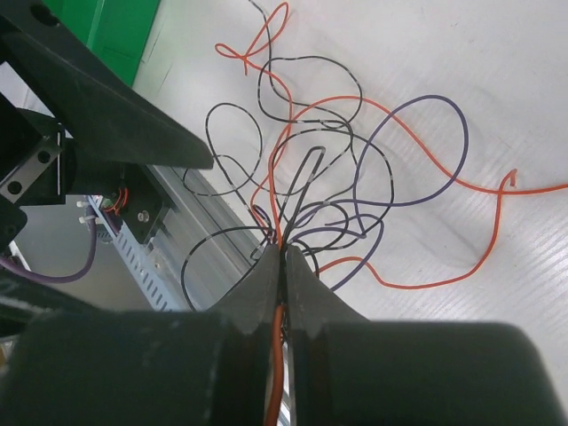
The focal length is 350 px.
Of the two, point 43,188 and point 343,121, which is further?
point 43,188

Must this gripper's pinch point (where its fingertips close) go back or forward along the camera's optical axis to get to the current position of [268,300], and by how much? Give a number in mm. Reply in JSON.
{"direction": "back", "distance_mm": 61}

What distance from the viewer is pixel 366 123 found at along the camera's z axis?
0.824ft

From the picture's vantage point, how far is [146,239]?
390 millimetres

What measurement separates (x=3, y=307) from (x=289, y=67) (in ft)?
0.82

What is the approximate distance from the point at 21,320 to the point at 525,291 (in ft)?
0.80

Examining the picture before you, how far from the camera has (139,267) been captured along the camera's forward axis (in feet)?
1.34

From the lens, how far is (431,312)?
0.23 metres

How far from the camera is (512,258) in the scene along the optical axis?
8.02 inches

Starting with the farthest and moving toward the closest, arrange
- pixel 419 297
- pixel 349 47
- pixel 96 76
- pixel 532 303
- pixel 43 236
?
pixel 43 236, pixel 349 47, pixel 419 297, pixel 532 303, pixel 96 76

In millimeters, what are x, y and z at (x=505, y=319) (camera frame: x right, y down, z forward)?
(133, 62, 206)

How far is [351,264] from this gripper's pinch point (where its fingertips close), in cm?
12.4

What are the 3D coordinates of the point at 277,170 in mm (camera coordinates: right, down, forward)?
(-7, -40, 296)

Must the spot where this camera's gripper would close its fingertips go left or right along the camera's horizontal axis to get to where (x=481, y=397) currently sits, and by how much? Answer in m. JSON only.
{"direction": "right", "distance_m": 0.018}

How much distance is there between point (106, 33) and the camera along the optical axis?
0.35m

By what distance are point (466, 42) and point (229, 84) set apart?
19.9cm

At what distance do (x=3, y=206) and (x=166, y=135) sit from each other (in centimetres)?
7.4

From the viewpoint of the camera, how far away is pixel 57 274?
54.0cm

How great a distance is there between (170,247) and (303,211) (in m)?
0.17

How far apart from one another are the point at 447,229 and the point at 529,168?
5.7 centimetres

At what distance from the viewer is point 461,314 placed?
220 mm

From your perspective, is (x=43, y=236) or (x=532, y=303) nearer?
(x=532, y=303)

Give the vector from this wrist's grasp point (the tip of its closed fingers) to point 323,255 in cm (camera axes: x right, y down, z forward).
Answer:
(3.2, 1.2, 12.4)

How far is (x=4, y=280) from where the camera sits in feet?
0.33

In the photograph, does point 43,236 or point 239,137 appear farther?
point 43,236

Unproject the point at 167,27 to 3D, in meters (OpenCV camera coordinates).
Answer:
(-0.128, -0.207, 0.372)

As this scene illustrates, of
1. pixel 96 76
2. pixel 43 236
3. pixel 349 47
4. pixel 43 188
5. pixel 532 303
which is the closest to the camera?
pixel 96 76
